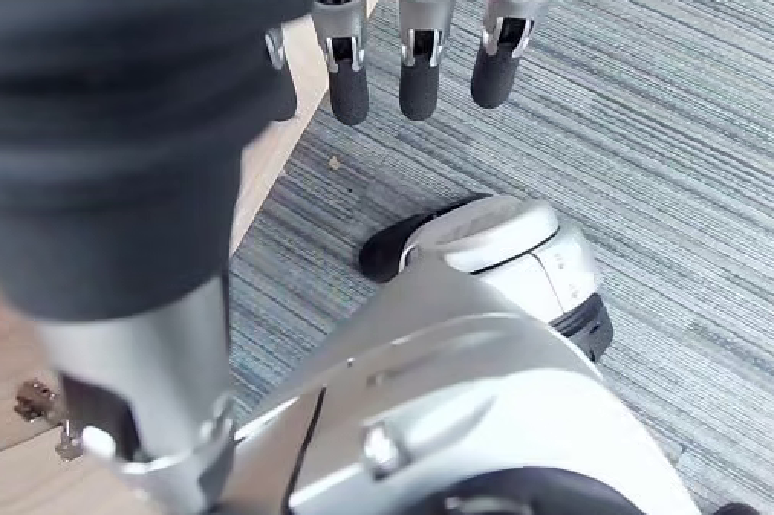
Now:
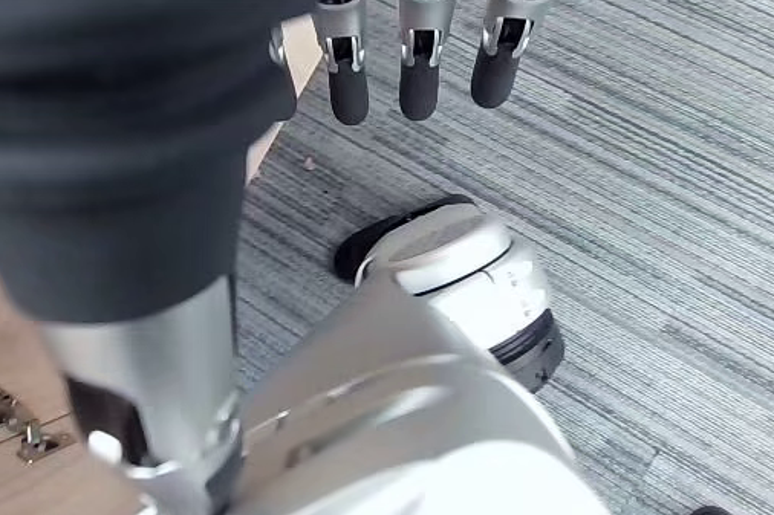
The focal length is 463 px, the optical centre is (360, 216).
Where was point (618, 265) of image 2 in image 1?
[645, 263]
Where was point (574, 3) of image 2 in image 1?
[597, 2]
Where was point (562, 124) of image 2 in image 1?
[587, 123]
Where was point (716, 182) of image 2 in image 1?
[743, 181]
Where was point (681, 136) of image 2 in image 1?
[707, 135]
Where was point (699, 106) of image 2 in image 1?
[725, 104]
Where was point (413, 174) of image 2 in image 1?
[438, 173]
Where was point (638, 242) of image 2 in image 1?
[665, 240]
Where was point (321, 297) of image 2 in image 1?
[347, 294]
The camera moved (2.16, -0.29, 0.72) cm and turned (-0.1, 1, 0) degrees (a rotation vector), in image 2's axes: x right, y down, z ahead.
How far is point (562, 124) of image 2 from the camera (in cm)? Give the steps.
Same point in image 1: (587, 123)
Lens distortion: small
Without the rotation = (587, 123) rotated by (0.1, -1, 0) degrees = (577, 123)
Parallax in x = 577 - 562 = 15 px
Pixels from centre = 577 - 360 = 217 px
Depth = (focal length * move right - pixels from centre * move ahead) / parallax = (463 * 2.16 - 217 * 0.72) / 15 = (1000.08 - 156.24) / 15 = 843.84 / 15 = 56.3 cm
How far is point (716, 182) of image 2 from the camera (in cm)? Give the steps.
Same point in image 1: (743, 181)
Lens distortion: small
Without the rotation = (743, 181) rotated by (0.1, -1, 0) degrees = (730, 181)
Parallax in x = 730 - 716 = 14 px
Pixels from centre = 730 - 360 = 370 px
Depth = (focal length * move right - pixels from centre * move ahead) / parallax = (463 * 2.16 - 370 * 0.72) / 14 = (1000.08 - 266.4) / 14 = 733.68 / 14 = 52.4 cm
